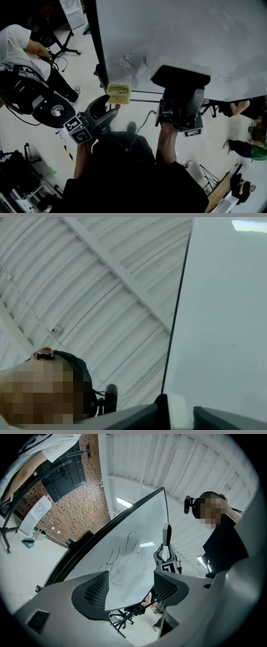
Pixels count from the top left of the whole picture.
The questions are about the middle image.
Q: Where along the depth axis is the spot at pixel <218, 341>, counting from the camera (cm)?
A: 16.6 centimeters.
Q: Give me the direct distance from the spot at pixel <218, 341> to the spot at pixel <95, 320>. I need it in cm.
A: 163.0 centimeters.
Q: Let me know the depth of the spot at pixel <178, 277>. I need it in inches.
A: 65.5 inches.
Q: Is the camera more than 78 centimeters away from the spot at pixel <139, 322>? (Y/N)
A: Y.
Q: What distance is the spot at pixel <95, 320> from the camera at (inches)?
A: 65.9 inches.
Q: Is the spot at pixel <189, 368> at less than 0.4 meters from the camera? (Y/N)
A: Y.
